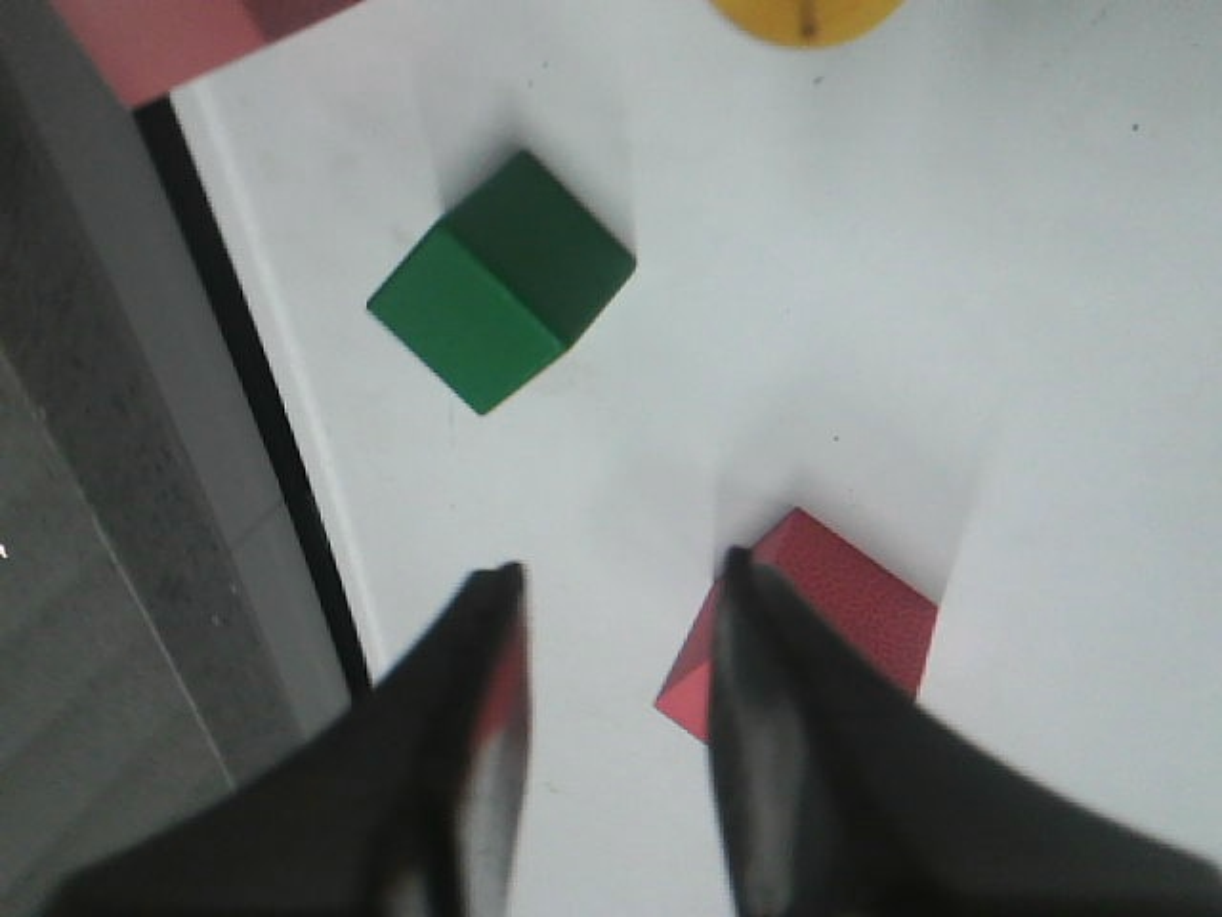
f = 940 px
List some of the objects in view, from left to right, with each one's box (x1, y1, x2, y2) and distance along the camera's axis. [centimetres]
green block: [369, 153, 634, 415], 24.3 cm
red block: [655, 508, 938, 741], 30.2 cm

